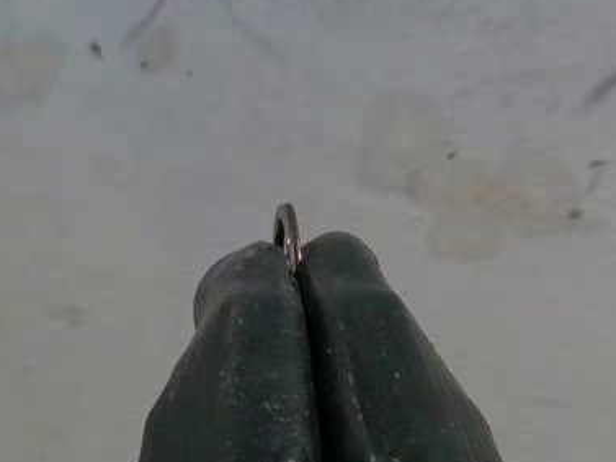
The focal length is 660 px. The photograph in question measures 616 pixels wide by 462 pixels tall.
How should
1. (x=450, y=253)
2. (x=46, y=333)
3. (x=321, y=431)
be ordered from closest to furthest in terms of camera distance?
(x=321, y=431)
(x=450, y=253)
(x=46, y=333)

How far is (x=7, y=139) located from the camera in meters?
0.430

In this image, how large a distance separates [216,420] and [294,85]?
1.107ft

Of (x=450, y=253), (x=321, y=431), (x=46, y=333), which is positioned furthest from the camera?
(x=46, y=333)

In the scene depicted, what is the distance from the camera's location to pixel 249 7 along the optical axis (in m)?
0.374

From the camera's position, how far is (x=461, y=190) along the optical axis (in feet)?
1.238

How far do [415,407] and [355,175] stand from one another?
0.330 m

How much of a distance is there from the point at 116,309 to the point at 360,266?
0.394 m

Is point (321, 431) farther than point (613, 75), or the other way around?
point (613, 75)

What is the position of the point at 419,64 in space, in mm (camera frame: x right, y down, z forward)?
(59, -92, 364)

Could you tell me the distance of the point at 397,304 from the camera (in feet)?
0.254

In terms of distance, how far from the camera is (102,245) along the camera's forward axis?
438mm

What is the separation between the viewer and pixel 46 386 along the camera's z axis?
48.2 cm

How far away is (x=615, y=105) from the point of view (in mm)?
349

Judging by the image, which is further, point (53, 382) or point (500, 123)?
point (53, 382)

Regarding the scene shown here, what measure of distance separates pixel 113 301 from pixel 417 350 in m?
0.408

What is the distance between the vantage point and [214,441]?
58mm

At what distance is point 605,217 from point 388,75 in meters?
0.139

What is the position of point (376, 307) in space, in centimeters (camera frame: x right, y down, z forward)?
(0.7, 0.8, 7.4)

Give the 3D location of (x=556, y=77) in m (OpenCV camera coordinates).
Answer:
(0.127, -0.080, 0.351)

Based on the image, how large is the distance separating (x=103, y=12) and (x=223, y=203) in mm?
140

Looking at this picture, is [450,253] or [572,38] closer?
[572,38]

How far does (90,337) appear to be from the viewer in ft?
1.512
